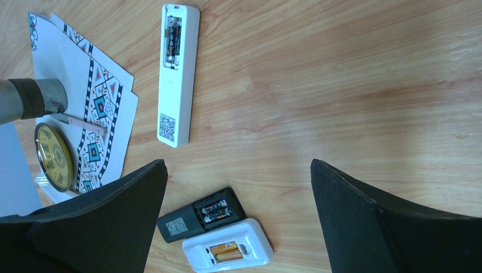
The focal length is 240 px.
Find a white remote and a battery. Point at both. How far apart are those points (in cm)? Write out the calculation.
White remote: pixel (179, 20), depth ≈ 23.6 cm
Battery: pixel (218, 205), depth ≈ 27.4 cm
Difference across the image ≈ 19.3 cm
Depth difference = 27.4 - 23.6 = 3.8 cm
Distance = sqrt(difference across the image^2 + depth difference^2) = sqrt(19.3^2 + 3.8^2) = 19.7 cm
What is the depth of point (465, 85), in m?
0.149
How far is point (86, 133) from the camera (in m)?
0.434
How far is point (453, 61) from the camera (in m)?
0.149
